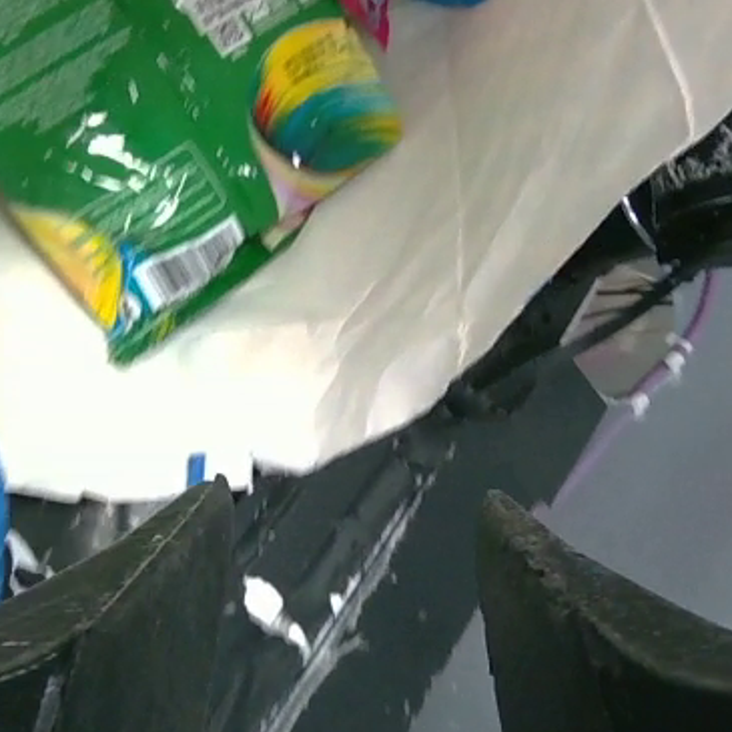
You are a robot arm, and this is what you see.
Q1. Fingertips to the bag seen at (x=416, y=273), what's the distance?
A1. about 16.5 cm

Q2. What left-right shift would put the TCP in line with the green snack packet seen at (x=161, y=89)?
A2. left 5.6 cm

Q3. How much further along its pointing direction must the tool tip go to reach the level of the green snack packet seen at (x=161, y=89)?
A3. about 13.6 cm

